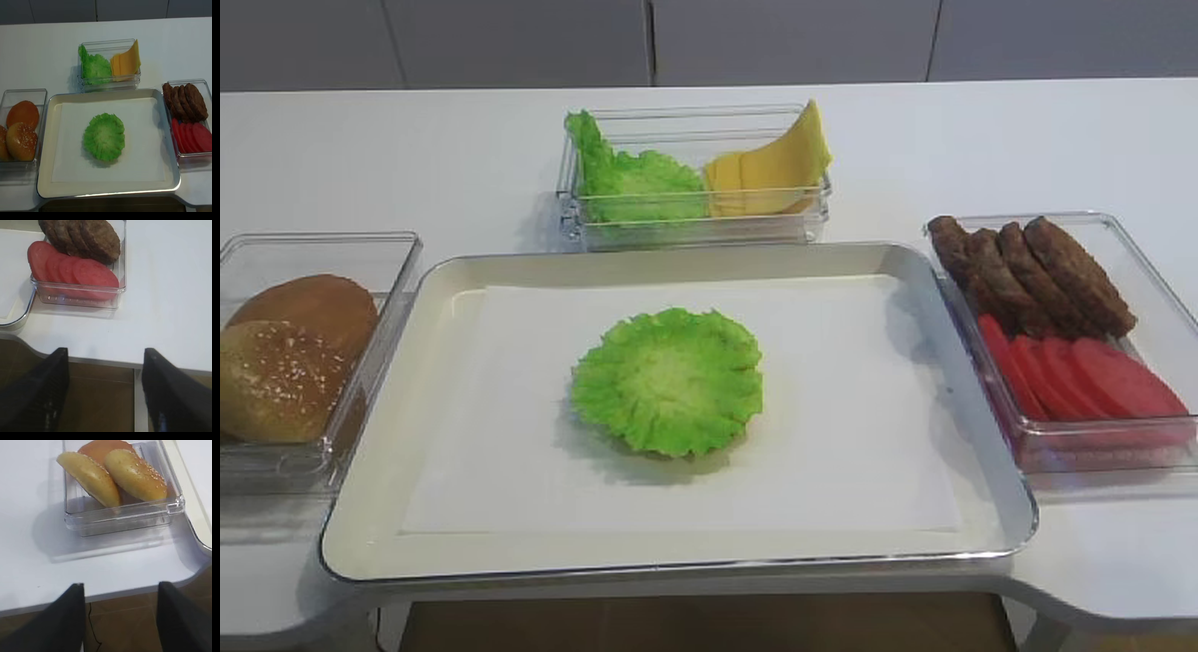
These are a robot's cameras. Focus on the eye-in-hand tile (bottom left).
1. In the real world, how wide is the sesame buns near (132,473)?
approx. 4.3 cm
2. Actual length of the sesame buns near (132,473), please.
approx. 8.2 cm
